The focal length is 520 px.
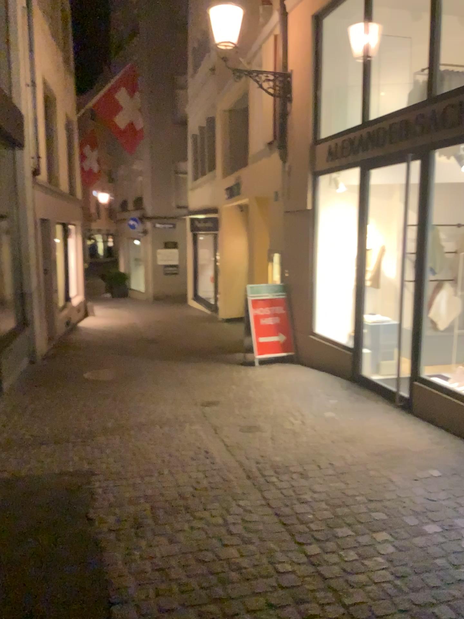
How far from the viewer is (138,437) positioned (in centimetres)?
443

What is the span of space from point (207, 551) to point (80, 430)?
2226mm

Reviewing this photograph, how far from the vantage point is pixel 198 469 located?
379 cm

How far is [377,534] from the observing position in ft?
9.44

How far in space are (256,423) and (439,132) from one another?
10.2 feet

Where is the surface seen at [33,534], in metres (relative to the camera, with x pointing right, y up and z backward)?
(-1.10, -1.29, -2.90)

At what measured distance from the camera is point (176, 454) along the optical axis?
4.06 m

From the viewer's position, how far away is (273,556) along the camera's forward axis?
2686mm

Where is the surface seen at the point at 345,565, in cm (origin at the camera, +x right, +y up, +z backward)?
(57, -132, -260)

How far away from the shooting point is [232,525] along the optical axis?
3.00 meters

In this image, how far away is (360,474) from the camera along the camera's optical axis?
367cm

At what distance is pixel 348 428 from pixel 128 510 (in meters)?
2.21

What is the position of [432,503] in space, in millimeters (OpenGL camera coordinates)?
(1249, -1240, -3219)

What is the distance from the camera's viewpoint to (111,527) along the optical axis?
9.71ft

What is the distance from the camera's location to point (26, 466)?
384 cm
